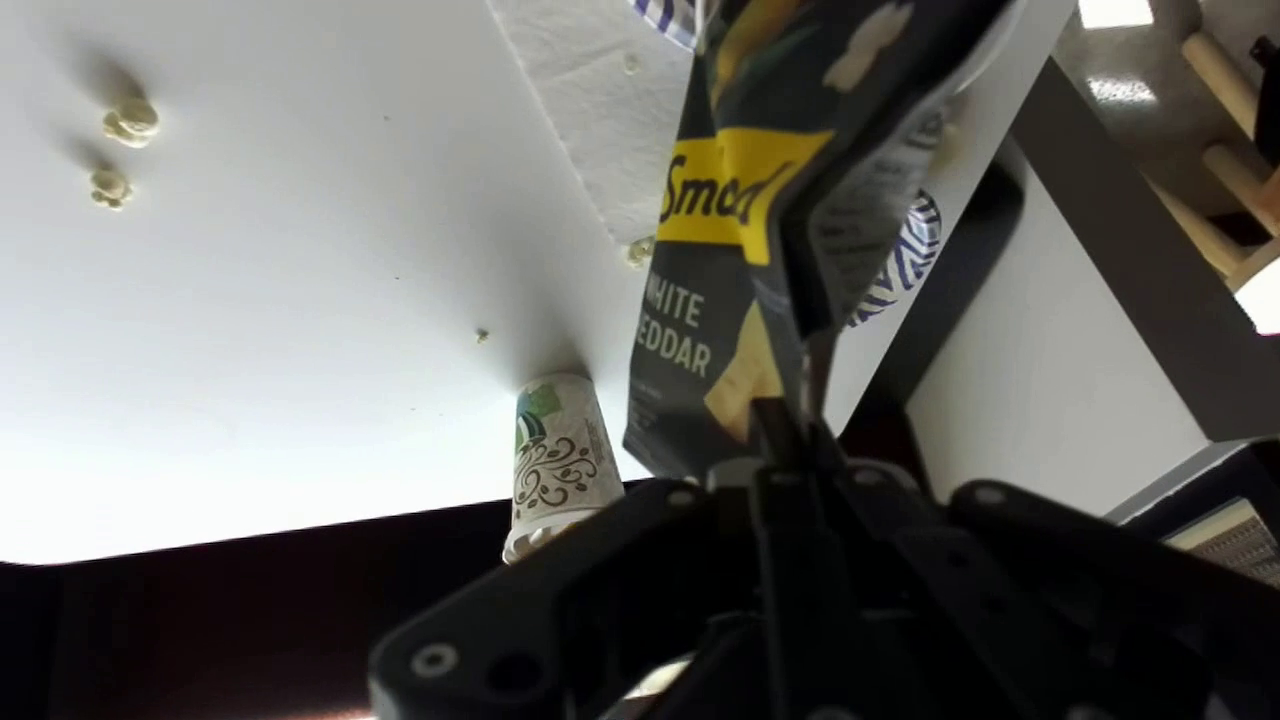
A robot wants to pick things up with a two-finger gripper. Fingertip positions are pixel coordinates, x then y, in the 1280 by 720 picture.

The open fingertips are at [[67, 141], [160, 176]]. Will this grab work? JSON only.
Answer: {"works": false, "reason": "misses"}

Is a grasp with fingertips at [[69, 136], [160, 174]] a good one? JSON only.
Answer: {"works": false, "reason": "misses"}

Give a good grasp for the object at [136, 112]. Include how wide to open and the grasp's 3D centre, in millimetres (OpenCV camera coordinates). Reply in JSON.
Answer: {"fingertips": [[76, 96], [184, 137]], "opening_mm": 39, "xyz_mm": [-218, -105, 312]}

